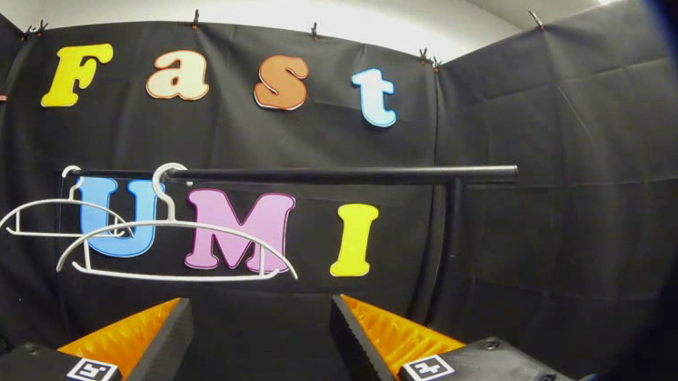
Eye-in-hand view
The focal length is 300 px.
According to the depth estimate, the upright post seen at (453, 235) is 9.1 inches from the camera.
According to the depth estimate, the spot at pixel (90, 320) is 26.6 inches from the camera.
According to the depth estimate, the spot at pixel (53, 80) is 24.2 inches from the camera.
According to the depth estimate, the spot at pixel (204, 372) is 30.2 inches from the camera.
